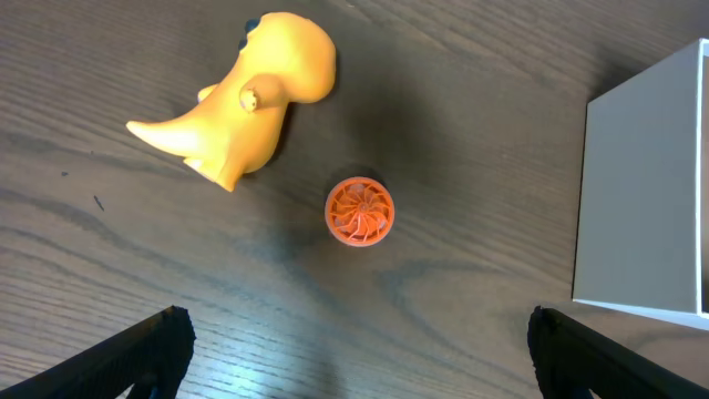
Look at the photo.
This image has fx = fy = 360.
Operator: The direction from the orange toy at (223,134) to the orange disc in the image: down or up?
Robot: down
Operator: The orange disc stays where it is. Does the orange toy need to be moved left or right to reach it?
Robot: right
